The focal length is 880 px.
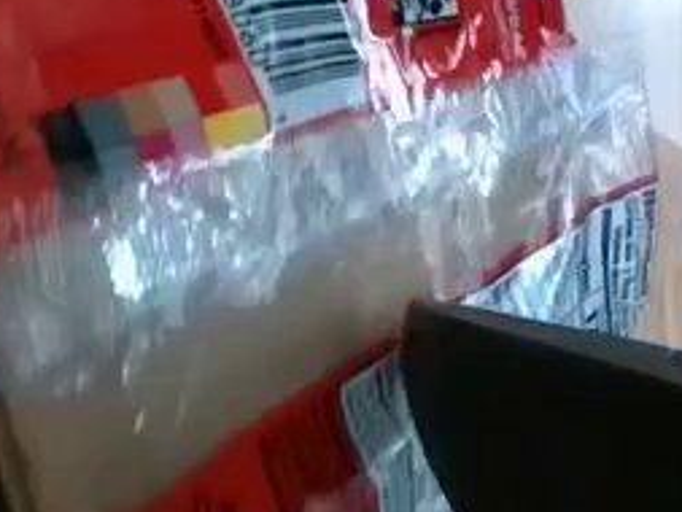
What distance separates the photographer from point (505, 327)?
0.301 feet

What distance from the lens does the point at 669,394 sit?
7.3 cm

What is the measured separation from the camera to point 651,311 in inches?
8.61

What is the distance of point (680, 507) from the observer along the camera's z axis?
0.214ft

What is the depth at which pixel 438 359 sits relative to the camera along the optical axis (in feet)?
0.32

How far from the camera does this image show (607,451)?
73 millimetres

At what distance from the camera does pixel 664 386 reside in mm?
74

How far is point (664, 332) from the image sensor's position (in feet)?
0.73
